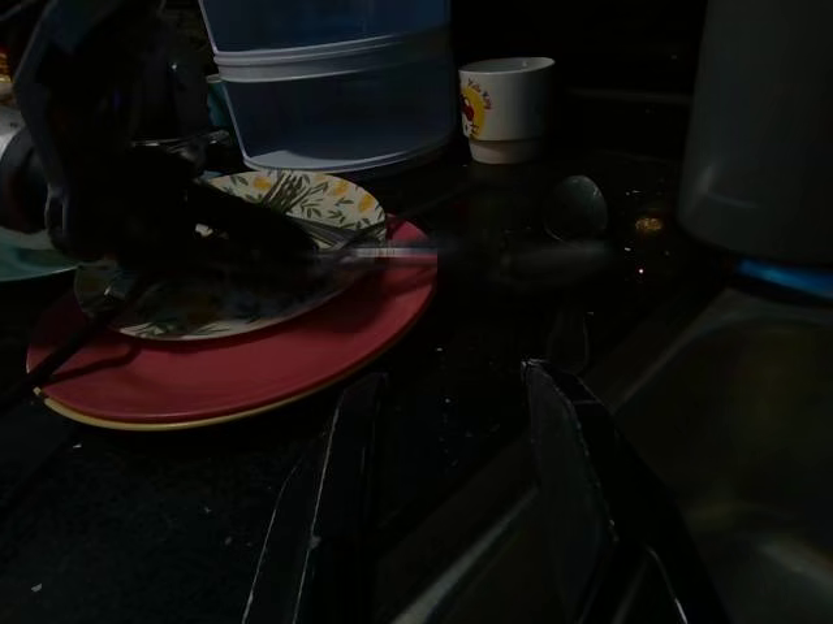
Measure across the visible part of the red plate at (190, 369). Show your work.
Physical span ≈ 15.8 cm
Edge pixels: (52, 400), (413, 321)
Span in pixels = sqrt((413 - 52)^2 + (400 - 321)^2) = 370 px
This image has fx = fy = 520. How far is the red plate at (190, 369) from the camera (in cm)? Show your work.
Distance = focal length * physical span / span in pixels = 520 * 15.8 / 370 = 22.2 cm
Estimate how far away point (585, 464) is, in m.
0.074
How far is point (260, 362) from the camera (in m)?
0.241
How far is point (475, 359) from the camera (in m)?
0.252
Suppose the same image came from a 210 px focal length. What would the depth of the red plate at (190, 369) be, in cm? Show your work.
Distance = focal length * physical span / span in pixels = 210 * 15.8 / 370 = 9.0 cm
